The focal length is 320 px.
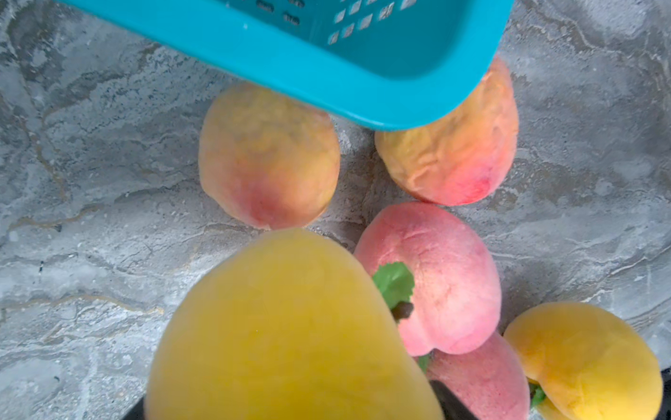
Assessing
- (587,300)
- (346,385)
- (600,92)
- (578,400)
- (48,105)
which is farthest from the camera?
(587,300)

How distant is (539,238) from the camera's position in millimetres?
256

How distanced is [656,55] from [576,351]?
0.710ft

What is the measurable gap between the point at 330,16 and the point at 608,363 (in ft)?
0.794

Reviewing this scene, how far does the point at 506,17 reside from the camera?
0.331 feet

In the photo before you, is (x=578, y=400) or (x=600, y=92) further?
(x=600, y=92)

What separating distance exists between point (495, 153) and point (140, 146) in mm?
178

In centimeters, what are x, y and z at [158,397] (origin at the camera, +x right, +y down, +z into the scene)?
(-4.0, 3.9, 6.6)

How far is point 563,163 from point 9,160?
34.7 centimetres

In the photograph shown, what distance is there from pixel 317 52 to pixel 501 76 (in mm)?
104

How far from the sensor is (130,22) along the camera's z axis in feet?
0.232

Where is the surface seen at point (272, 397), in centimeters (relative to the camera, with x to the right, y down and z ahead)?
(-1.3, 3.6, 6.3)

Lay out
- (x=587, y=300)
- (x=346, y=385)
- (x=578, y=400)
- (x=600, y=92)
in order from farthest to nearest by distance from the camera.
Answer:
(x=587, y=300), (x=600, y=92), (x=578, y=400), (x=346, y=385)

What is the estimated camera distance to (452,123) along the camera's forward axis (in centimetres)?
14.6

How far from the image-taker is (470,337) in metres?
0.156

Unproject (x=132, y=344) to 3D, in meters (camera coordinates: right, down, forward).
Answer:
(-0.121, 0.075, 0.174)

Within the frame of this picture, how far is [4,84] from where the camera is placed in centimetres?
14.1

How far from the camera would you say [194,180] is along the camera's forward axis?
0.174 m

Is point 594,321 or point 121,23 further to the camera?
point 594,321

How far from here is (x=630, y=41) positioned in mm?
257

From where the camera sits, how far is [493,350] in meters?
0.183

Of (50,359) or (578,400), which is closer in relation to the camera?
(50,359)

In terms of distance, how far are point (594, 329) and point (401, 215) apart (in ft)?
0.486
